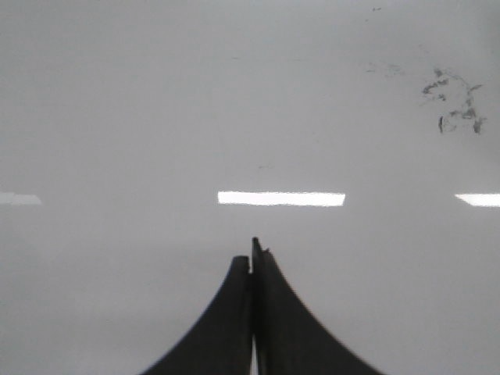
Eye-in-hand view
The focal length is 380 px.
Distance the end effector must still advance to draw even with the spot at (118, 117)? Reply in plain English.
Roughly 0.24 meters ahead of the tips.

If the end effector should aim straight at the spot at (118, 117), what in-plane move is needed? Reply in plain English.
It needs 0.12 meters to the left and 0.00 meters up.

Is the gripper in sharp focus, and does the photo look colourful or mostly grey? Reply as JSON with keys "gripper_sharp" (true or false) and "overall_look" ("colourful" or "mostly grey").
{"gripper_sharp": false, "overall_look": "mostly grey"}

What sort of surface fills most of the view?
A plain, pale, slightly shiny surface

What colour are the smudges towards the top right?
The smudges are dark grey.

